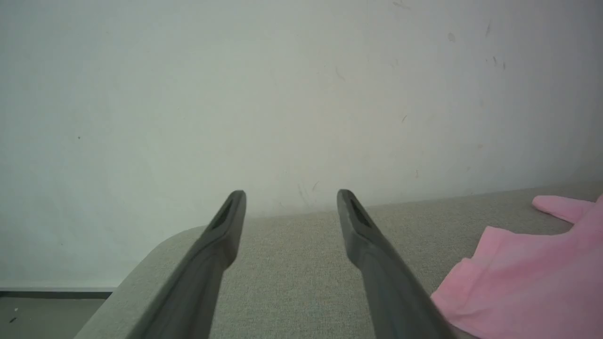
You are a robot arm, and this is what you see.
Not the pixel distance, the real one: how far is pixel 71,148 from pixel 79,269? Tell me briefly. I get 49.4 cm.
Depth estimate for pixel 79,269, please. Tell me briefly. The depth is 75.8 cm.
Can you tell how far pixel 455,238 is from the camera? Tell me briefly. 29.3 cm.
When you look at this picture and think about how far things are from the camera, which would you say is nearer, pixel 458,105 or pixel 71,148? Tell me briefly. Should be pixel 458,105.
